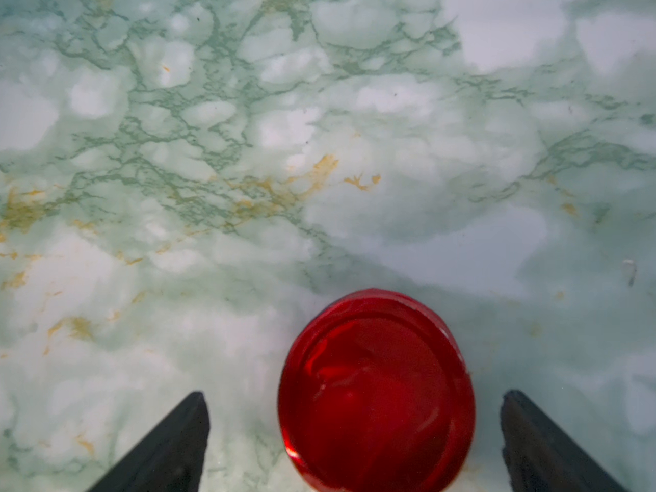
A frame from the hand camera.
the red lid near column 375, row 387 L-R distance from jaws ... 0.8 centimetres to the right.
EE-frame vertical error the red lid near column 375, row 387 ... 0.4 centimetres up.
